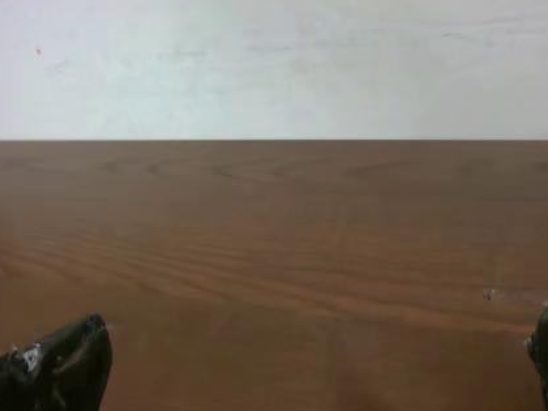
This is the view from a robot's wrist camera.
From this vantage point, how far off is the surface at <3, 337>?
Answer: approximately 38.3 cm
How far is the surface at <3, 337> to the surface at <158, 319>?
Answer: approximately 13.6 cm
From where this photo was taken, how far away is the surface at <158, 319>?
Answer: approximately 36.8 cm
30 cm — is the surface at <272, 234> closer than that to the camera?
Answer: no
